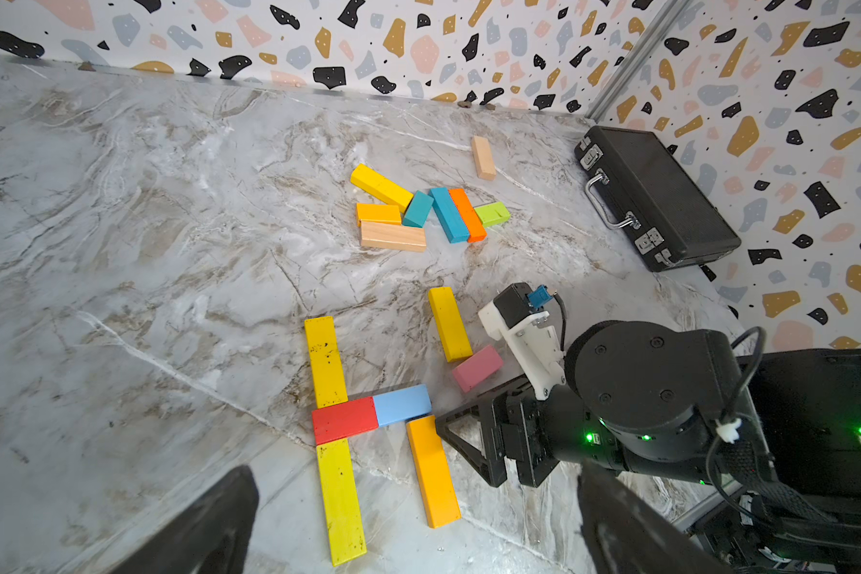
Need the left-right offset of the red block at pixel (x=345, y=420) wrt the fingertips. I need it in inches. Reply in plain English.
Taken left-right from the claw, the red block at pixel (x=345, y=420) is located 2.6 in to the left.
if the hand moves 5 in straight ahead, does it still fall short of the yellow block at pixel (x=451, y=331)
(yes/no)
Yes
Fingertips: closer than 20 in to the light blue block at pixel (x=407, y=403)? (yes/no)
Yes
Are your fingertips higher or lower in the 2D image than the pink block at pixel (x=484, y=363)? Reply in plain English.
In the 2D image, the fingertips appear lower than the pink block at pixel (x=484, y=363).
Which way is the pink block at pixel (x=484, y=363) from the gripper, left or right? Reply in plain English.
To center on the pink block at pixel (x=484, y=363), the arm must translate right.
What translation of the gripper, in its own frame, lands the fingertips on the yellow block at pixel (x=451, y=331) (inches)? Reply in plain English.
The TCP reaches the yellow block at pixel (x=451, y=331) after a tool-frame translation of 1.8 in to the right, 5.0 in down and 10.7 in forward.
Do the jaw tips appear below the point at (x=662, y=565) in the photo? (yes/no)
No.
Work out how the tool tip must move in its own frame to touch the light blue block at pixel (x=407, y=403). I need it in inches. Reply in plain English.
Measured from the fingertips in the tool frame, the light blue block at pixel (x=407, y=403) lies 0.3 in to the left, 6.2 in down and 7.6 in forward.
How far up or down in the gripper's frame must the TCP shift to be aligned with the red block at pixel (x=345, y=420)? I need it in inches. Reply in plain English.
The TCP, moving up or down in the gripper frame to center on the red block at pixel (x=345, y=420), needs to go 6.1 in down.
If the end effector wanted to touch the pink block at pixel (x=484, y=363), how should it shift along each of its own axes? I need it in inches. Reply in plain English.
In the end effector's own frame, reaching the pink block at pixel (x=484, y=363) takes a move of 3.2 in to the right, 6.1 in down and 9.8 in forward.
